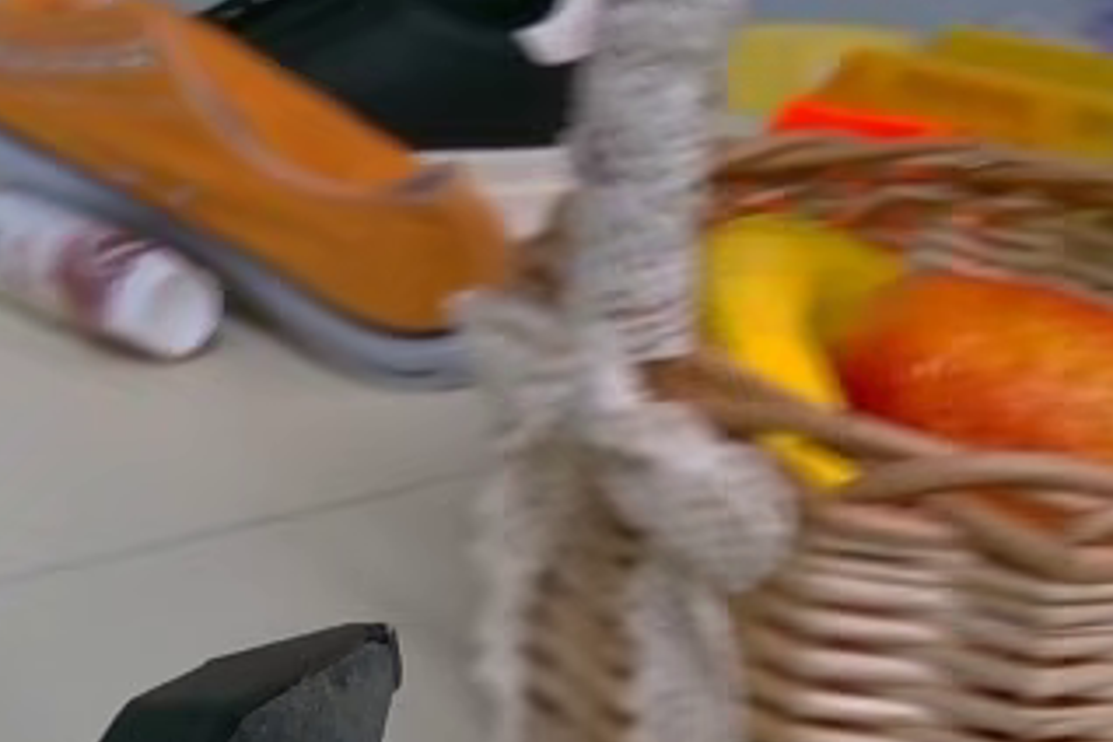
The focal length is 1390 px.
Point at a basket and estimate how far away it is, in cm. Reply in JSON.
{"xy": [1079, 677], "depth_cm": 20.2}
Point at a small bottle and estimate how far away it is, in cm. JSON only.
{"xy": [61, 278], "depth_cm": 45.3}
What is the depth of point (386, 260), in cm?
42.7
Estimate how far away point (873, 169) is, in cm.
34.7
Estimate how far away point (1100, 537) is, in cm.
19.3
